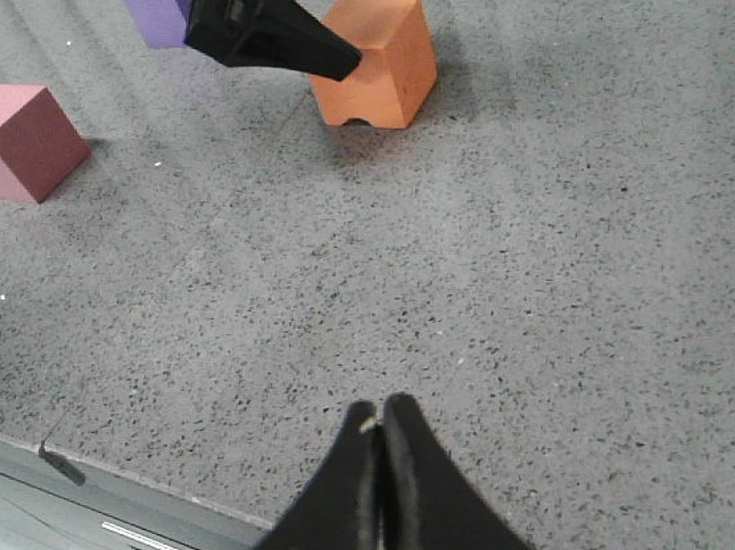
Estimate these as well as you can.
Query: Checking: how far is point x=677, y=514 from my camera right now? (Unit: inches) Format: JSON
Result: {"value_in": 9.1}
Query: distance from camera to point x=60, y=407? (Unit: inches) Format: JSON
Result: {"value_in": 13.4}
Query: How far does the camera sit from point x=110, y=281? (Unit: inches) Format: JSON
Result: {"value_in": 15.7}
Query: Please compare point x=583, y=529 and point x=390, y=317 and say which is nearer to the camera. Format: JSON
Result: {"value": "point x=583, y=529"}
Query: What's the depth to point x=474, y=130? (Unit: inches) Format: JSON
Result: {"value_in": 16.0}
